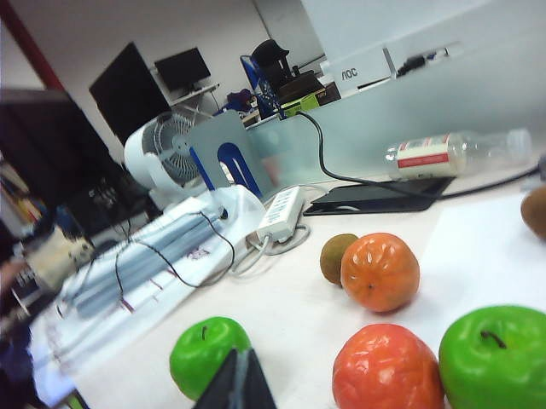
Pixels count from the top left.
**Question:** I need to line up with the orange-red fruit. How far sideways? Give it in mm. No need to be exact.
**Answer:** right 77 millimeters

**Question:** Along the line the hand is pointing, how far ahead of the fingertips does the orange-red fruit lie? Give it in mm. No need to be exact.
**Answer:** around 95 millimeters

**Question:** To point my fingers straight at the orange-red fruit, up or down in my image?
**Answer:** down

